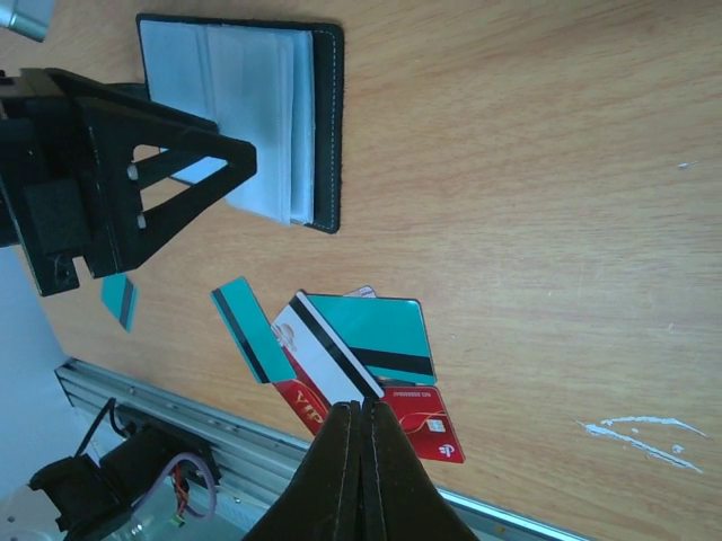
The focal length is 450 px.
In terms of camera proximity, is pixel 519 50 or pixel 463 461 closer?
pixel 519 50

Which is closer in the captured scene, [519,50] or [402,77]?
[519,50]

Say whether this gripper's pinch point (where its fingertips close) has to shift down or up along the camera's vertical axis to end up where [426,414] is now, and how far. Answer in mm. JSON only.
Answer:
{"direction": "down", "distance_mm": 54}

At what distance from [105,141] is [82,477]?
17.10 inches

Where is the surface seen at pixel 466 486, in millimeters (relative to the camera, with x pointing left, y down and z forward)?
(-67, 135, 272)

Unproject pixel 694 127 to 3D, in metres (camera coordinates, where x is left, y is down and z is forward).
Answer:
(-0.111, -0.046, 0.144)

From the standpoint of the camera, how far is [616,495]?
0.214 m

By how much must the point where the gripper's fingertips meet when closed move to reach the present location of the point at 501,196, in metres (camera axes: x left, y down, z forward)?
(-0.061, -0.064, 0.095)

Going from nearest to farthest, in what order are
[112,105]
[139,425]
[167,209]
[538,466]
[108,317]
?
1. [112,105]
2. [167,209]
3. [538,466]
4. [108,317]
5. [139,425]

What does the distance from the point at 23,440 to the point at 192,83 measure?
0.714 metres

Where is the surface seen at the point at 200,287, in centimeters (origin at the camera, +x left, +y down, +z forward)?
(12.8, 1.7, 36.2)

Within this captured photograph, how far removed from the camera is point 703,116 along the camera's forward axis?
142mm

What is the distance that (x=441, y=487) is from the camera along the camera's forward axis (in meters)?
0.285

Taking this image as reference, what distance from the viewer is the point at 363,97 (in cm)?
20.9

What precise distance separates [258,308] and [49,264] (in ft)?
0.571

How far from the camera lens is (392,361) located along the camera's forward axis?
0.869ft

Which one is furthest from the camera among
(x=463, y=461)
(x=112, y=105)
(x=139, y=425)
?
(x=139, y=425)

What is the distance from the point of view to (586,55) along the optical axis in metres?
0.154

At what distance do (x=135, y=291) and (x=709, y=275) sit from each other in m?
0.442

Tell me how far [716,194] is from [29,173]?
0.229 m

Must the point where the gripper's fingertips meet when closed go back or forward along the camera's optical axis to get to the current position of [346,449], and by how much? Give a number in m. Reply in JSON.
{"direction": "back", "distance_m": 0.024}

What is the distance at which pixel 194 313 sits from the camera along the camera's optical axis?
0.384 meters

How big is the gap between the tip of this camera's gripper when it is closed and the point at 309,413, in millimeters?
260

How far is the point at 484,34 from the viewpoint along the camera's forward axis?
0.169 metres

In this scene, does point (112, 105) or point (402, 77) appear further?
point (402, 77)

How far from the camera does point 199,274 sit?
1.160 ft

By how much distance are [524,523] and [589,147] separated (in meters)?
0.218
